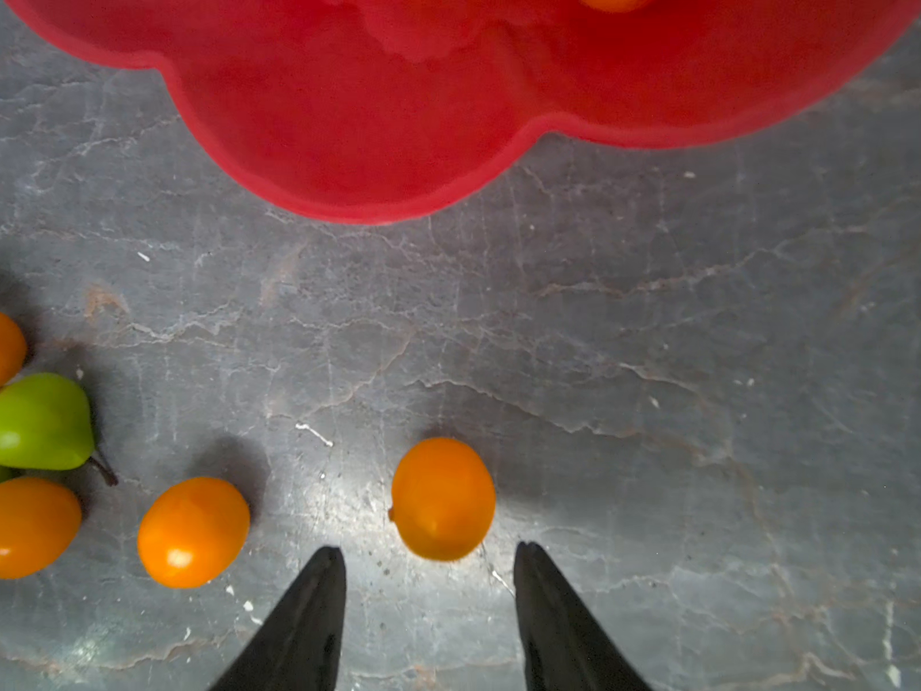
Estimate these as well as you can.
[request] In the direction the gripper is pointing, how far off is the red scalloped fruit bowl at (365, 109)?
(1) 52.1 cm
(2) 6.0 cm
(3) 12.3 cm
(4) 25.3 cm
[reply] 2
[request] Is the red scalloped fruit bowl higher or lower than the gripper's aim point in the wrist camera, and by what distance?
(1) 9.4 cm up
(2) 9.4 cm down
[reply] 1
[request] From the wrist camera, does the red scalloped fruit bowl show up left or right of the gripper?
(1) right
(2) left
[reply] 2
